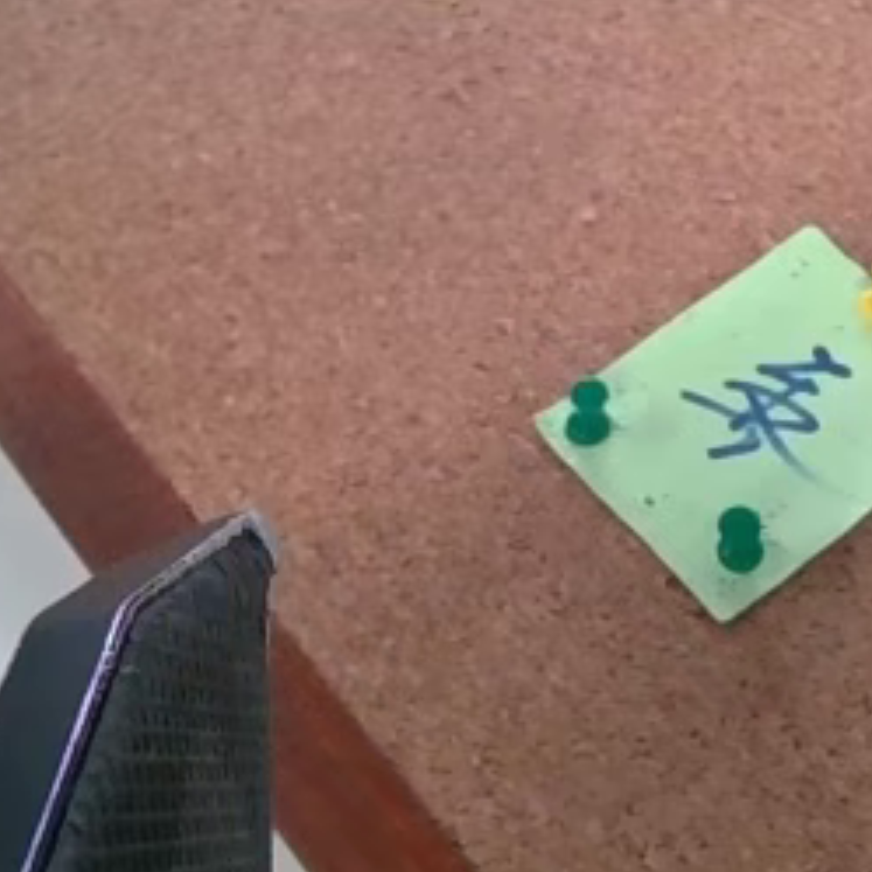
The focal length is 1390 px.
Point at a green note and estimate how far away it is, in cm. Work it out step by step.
Pixel: (775, 404)
Edges: (697, 304), (864, 516)
Size in pixels = sqrt((864 - 697)^2 + (516 - 304)^2) = 270 px
Real size: about 5.1 cm
Distance from the camera = focal length * real size / size in pixels = 1390 * 5.1 / 270 = 26.3 cm
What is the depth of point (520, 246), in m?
0.268
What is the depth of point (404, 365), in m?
0.252
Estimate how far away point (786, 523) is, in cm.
23.6
